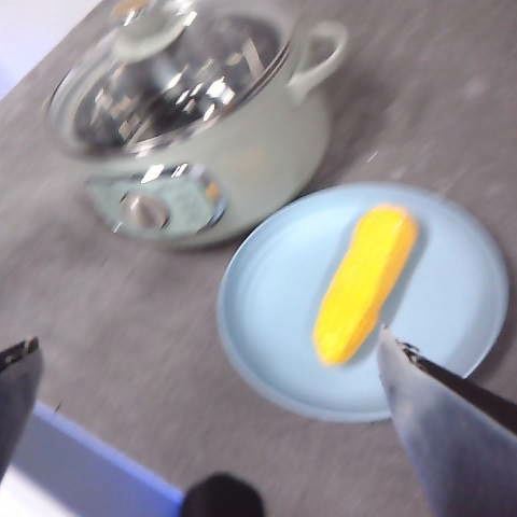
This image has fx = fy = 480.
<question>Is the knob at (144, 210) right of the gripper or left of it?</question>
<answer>Left for the knob at (144, 210).</answer>
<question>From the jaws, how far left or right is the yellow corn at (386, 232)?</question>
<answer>0.126 m to the right to line up with the yellow corn at (386, 232).</answer>
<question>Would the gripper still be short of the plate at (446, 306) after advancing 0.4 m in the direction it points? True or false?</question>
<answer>False.</answer>
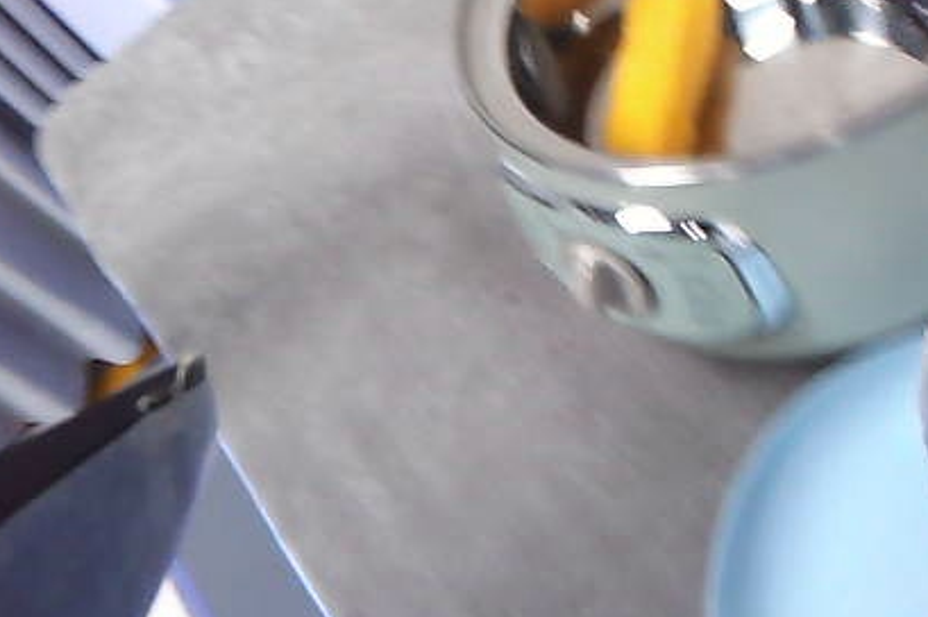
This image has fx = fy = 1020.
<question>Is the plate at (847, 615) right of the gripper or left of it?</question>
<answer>Right for the plate at (847, 615).</answer>
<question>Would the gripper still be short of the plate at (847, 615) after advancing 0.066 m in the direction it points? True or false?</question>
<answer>True.</answer>
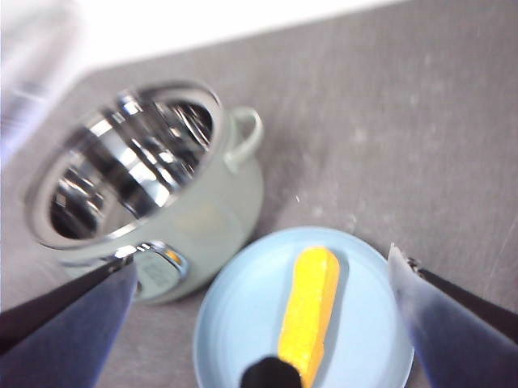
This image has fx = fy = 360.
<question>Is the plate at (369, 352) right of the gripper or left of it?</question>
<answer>Right for the plate at (369, 352).</answer>
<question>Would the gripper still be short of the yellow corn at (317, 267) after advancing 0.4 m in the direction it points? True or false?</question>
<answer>False.</answer>
